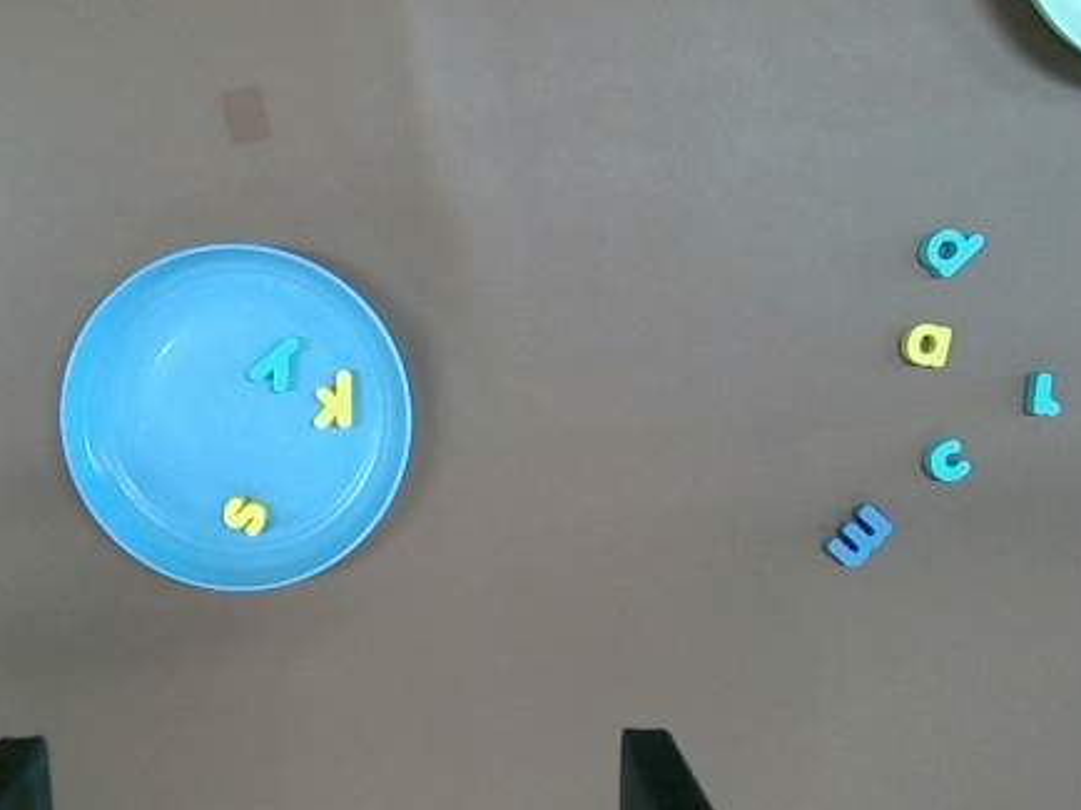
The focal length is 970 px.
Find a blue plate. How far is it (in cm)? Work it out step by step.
Pixel: (190, 414)
Endpoints: (112, 293), (361, 541)
Span in pixels = √((361 − 112)² + (541 − 293)²) = 351 px
Physical span ≈ 19.8 cm
Depth = focal length × physical span ÷ span in pixels = 970 × 19.8 ÷ 351 = 54.7 cm
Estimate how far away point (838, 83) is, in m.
0.550
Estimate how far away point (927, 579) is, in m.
0.587
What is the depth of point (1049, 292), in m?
0.566
